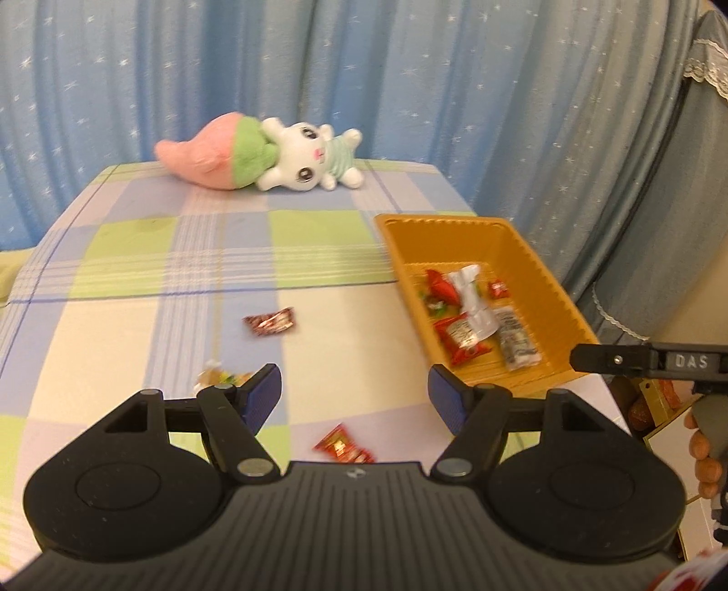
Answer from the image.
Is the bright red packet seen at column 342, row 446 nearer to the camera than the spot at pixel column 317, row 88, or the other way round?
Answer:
The bright red packet seen at column 342, row 446.
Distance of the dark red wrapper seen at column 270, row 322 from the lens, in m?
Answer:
Somewhere near 0.349 m.
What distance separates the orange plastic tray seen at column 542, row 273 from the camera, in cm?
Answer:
Estimated at 39.6 cm.
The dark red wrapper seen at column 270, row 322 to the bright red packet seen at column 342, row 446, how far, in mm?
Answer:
Roughly 153 mm in a straight line.
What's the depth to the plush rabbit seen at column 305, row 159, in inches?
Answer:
Roughly 21.2 in.
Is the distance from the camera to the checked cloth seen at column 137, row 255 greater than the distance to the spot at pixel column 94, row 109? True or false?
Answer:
false
